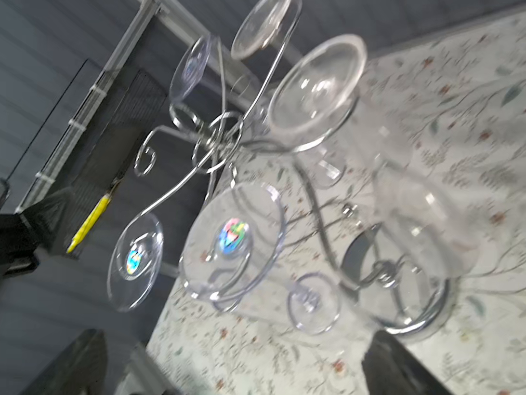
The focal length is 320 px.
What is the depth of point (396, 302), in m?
0.405
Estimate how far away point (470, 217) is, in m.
0.401
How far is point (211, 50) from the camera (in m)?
0.317
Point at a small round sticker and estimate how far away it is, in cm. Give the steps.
Position in the image: (231, 235)
Opposite edges: (223, 252), (240, 220)
Span in pixels = √((240 - 223)² + (252 - 220)²) = 36 px
Physical span ≈ 2.0 cm
Distance = focal length × physical span / span in pixels = 320 × 2.0 / 36 = 17.8 cm
